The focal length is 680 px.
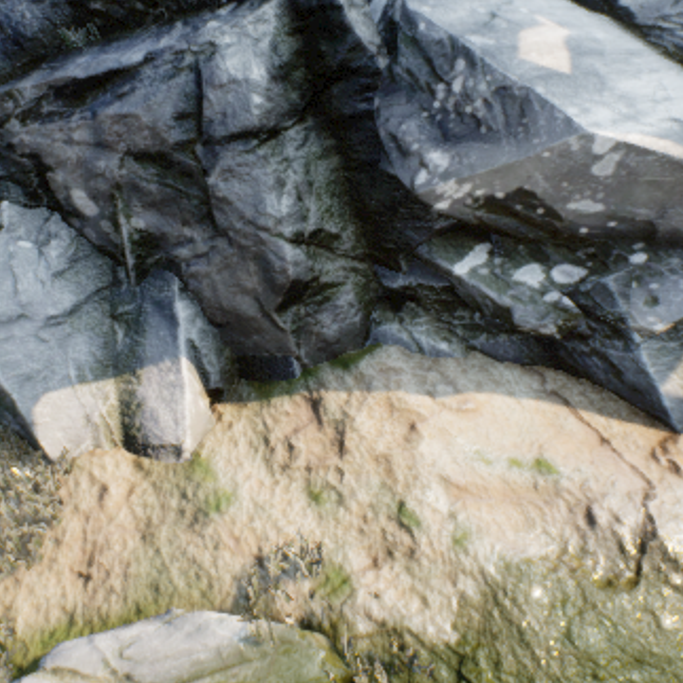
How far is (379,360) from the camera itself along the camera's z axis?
364 inches

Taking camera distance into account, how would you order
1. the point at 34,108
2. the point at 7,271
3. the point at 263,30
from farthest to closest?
1. the point at 7,271
2. the point at 34,108
3. the point at 263,30

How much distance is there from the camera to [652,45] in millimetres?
8483

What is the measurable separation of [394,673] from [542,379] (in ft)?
13.4

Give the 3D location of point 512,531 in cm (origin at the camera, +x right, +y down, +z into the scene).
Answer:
(183, 198, 803)

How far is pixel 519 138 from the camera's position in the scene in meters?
7.45

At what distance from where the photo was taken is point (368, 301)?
30.9 feet

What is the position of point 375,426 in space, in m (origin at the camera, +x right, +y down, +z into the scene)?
(0.39, 0.97, 8.76)

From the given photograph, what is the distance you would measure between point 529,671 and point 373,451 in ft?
8.63

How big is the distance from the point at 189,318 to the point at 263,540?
112 inches

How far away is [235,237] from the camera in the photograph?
815 centimetres

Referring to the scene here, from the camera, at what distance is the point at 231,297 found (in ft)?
28.6

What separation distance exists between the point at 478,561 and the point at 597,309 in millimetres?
3374

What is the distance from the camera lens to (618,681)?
719 centimetres

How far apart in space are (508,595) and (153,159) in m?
6.13

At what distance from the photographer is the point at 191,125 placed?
24.5 feet

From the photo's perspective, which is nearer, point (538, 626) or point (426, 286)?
point (538, 626)

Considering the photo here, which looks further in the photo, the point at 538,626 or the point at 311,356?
the point at 311,356

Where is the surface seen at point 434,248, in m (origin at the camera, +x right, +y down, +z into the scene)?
(1.22, -1.31, 9.10)

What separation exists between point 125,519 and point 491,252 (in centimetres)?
569

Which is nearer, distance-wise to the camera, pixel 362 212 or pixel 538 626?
pixel 538 626

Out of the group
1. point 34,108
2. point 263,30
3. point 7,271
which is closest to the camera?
point 263,30

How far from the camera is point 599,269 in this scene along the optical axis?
876 centimetres
